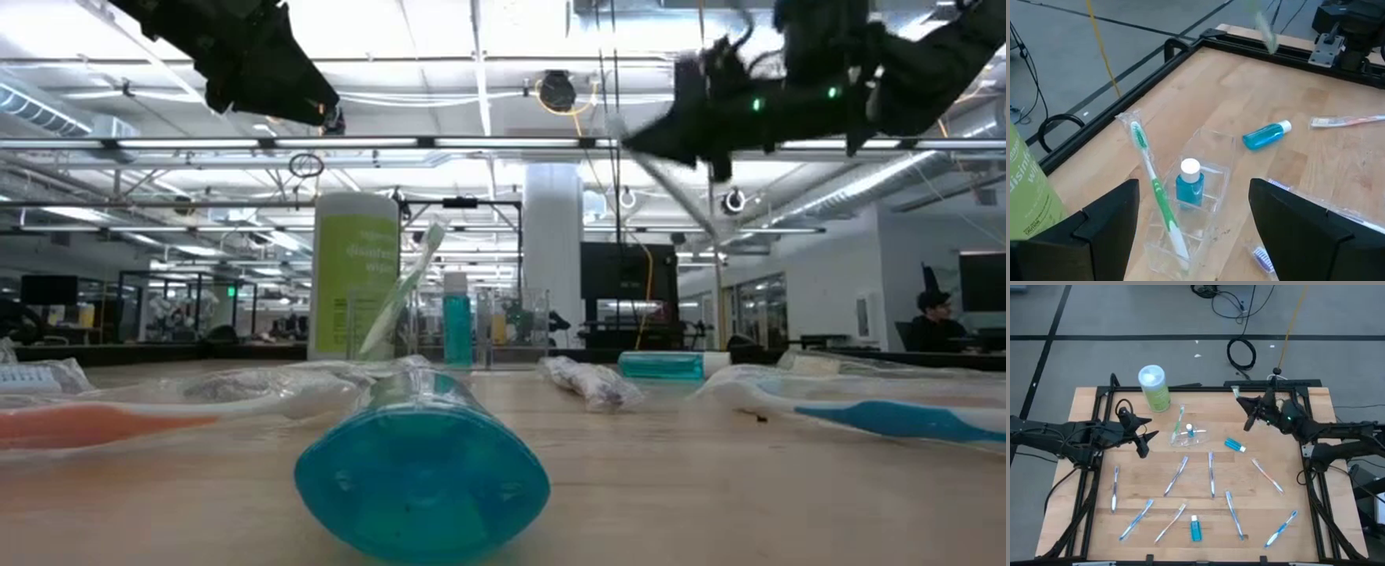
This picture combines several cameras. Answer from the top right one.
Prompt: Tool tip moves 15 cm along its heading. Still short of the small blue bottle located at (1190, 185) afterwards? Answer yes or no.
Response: yes

